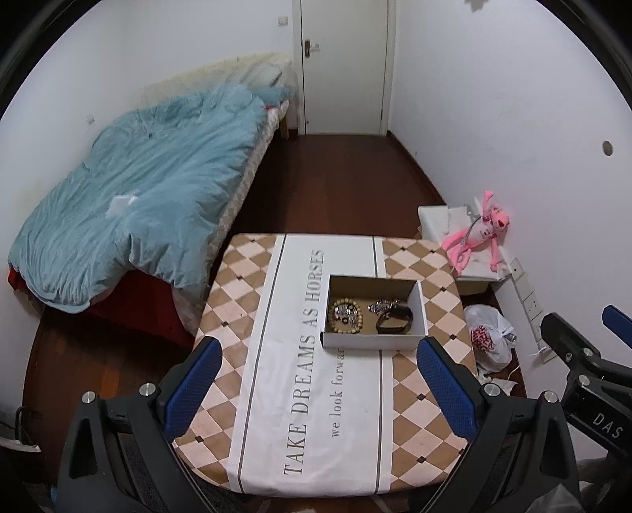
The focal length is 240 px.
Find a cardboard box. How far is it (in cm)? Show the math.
Pixel: (365, 291)
Edges: (373, 349), (377, 277)
Apparent size = sqrt((377 - 373)^2 + (349 - 277)^2) = 72 px
Real size: about 13.5 cm
Depth = focal length * real size / apparent size = 240 * 13.5 / 72 = 45.0 cm
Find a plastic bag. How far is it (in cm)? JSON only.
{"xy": [488, 326], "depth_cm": 72.2}
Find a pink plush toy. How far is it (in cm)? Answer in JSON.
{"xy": [494, 219], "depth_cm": 78.0}
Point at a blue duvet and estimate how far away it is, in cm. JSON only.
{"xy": [178, 155], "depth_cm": 77.1}
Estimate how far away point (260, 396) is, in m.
0.374
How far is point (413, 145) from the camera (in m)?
1.722
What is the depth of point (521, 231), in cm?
70.5
